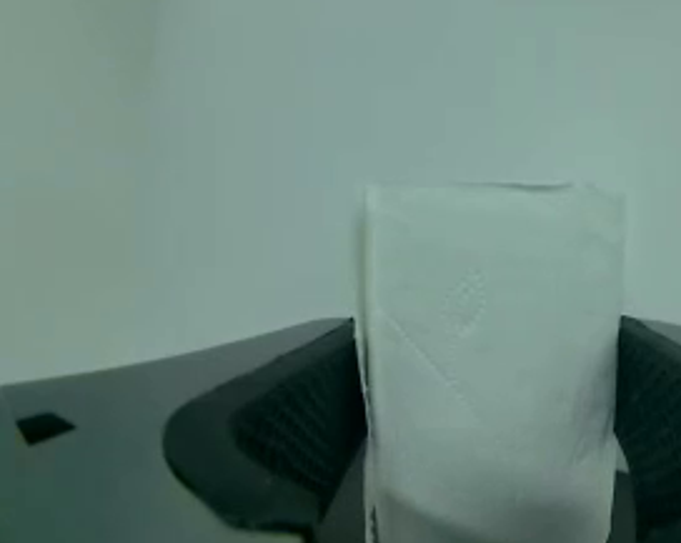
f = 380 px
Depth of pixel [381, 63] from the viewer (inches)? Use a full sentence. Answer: The camera sees pixel [381, 63] at a depth of 9.2 in.
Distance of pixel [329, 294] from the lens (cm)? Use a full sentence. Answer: From the lens, pixel [329, 294] is about 31.9 cm away.
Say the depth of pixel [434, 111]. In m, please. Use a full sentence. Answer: Pixel [434, 111] is at a depth of 0.205 m.
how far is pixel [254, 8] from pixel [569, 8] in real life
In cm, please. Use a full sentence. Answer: Pixel [569, 8] and pixel [254, 8] sit about 38.9 cm from each other.
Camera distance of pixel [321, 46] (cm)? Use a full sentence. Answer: Relative to the camera, pixel [321, 46] sits at a depth of 28.9 cm.
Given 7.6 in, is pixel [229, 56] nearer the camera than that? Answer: No
